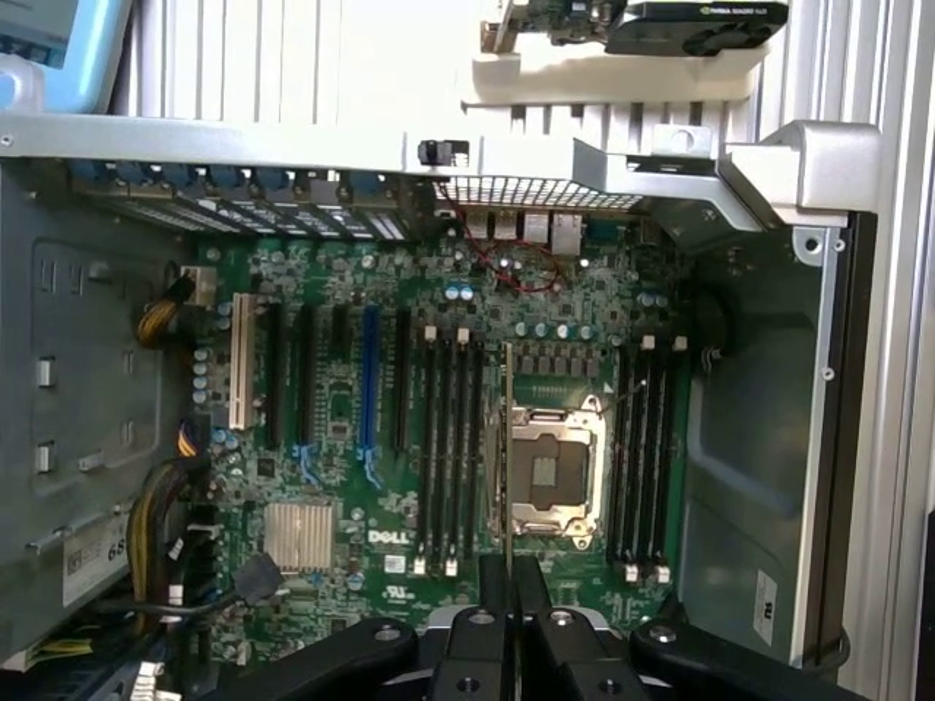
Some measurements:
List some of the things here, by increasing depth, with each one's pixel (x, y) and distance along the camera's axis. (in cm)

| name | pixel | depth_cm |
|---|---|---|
| black graphics card | [647, 28] | 31.3 |
| blue device | [76, 44] | 34.6 |
| white plastic holder | [538, 73] | 37.5 |
| green motherboard | [379, 415] | 37.7 |

